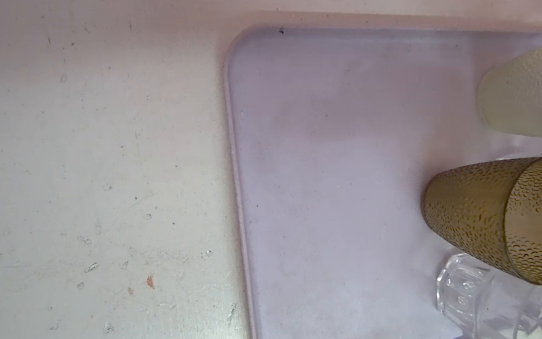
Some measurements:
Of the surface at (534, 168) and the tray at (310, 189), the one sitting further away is the tray at (310, 189).
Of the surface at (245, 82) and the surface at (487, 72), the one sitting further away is the surface at (487, 72).
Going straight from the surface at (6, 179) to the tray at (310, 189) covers 183 mm.
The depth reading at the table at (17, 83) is 223 mm.
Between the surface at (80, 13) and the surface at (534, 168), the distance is 292 mm.
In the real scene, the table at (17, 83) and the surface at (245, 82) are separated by 129 mm, point to point.
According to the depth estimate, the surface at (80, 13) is 228 mm from the camera.
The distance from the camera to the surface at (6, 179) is 223 mm.
